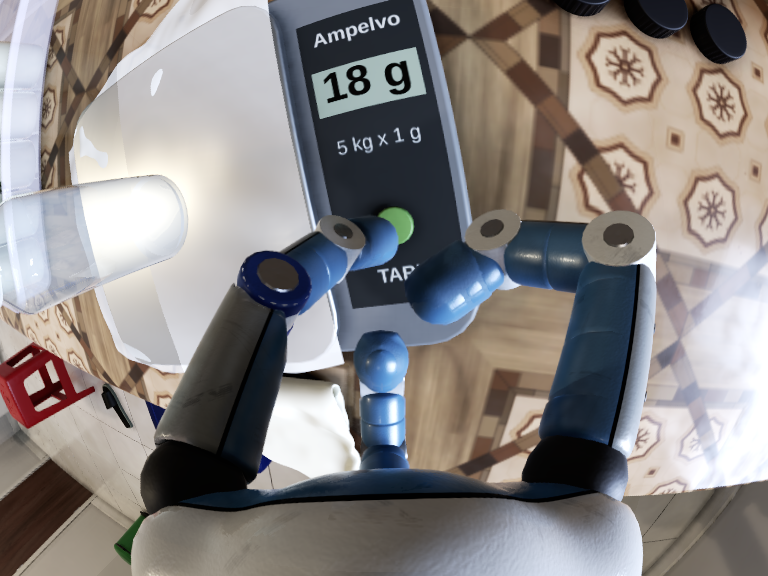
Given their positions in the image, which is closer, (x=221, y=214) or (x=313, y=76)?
(x=313, y=76)

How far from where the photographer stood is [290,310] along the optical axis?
0.08 meters

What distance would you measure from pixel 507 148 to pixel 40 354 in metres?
1.97

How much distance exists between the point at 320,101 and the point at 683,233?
21.0cm

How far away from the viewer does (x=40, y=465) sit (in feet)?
6.71

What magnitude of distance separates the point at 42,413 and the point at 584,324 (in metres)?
2.03

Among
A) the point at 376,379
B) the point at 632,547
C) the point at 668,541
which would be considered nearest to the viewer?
the point at 632,547

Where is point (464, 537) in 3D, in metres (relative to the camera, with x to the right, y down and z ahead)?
(0.007, 0.021, 0.025)

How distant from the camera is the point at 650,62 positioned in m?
0.13

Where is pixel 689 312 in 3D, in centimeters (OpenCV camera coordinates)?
(18.8, 1.5, 16.7)

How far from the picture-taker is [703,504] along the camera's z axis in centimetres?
90.0

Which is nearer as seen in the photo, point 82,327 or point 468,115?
point 468,115

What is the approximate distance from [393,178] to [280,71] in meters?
0.08

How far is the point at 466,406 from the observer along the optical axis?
218mm

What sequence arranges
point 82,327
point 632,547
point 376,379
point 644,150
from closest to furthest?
1. point 632,547
2. point 376,379
3. point 644,150
4. point 82,327

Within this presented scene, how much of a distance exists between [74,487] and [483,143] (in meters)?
3.82

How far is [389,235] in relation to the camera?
4.90 inches

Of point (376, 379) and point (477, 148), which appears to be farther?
point (477, 148)

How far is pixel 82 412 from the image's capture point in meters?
1.56

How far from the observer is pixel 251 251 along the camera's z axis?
18.2 centimetres

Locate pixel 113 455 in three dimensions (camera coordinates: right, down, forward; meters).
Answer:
(-1.655, 1.025, 1.614)

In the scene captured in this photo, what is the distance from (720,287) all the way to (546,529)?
0.23 metres

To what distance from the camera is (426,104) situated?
0.15 m
